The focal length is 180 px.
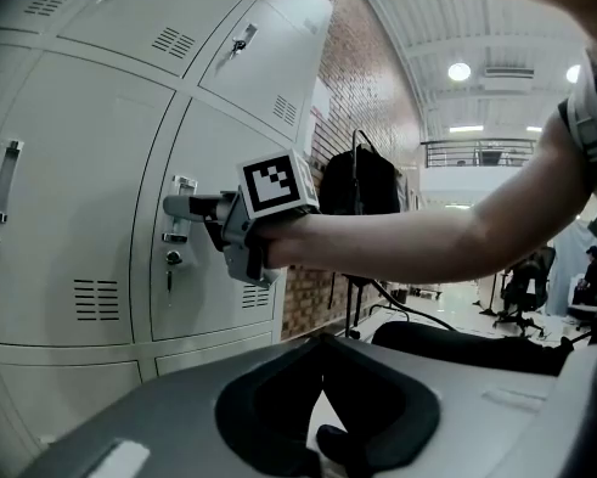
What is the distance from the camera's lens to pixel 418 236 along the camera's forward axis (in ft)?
0.527

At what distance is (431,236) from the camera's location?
15.6cm

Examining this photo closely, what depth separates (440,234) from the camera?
0.152 meters

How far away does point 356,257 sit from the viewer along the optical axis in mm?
182

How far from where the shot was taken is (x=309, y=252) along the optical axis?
0.197 m

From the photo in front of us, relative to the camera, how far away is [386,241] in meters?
0.172
